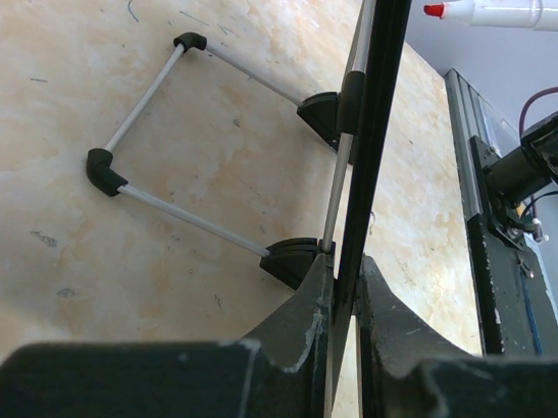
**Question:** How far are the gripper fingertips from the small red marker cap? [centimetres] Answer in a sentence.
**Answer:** The gap between the jaw tips and the small red marker cap is about 8.4 centimetres.

